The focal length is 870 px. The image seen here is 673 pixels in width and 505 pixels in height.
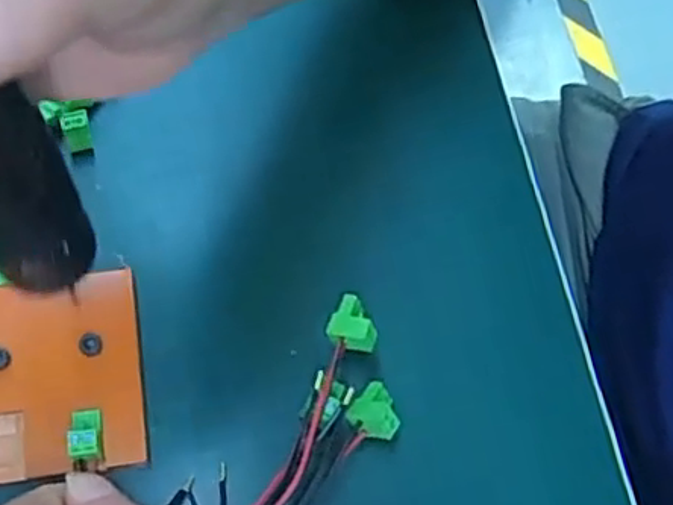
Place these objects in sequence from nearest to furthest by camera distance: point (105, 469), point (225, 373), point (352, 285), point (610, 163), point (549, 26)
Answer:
1. point (105, 469)
2. point (225, 373)
3. point (352, 285)
4. point (610, 163)
5. point (549, 26)

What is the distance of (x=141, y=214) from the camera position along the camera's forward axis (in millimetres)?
361

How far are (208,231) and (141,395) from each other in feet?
0.27

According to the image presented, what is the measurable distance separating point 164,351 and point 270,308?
2.10 inches

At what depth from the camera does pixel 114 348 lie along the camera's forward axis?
0.33 m

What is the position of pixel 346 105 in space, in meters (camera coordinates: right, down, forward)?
(0.004, -0.069, 0.408)

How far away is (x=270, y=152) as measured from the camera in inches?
15.49

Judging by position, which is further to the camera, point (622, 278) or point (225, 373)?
point (622, 278)

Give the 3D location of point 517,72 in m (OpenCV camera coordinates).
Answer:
(0.258, -0.261, 1.274)

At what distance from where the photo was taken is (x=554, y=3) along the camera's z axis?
49.96 inches

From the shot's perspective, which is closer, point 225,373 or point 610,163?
point 225,373

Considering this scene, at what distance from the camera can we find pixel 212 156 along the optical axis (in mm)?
379

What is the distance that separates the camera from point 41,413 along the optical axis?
318 mm

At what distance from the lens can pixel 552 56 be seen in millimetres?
1274

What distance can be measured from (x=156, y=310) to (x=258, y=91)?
11.0 cm

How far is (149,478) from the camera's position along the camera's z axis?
0.32 metres

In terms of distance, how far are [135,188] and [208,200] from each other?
0.111 ft

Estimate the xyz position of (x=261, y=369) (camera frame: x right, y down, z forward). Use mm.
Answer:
(-32, 49, 363)

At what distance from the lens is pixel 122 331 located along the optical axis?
334mm

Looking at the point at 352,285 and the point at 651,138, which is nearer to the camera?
the point at 352,285

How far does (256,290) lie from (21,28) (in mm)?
235

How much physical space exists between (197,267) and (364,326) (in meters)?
0.09

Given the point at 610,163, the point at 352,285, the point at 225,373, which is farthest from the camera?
the point at 610,163
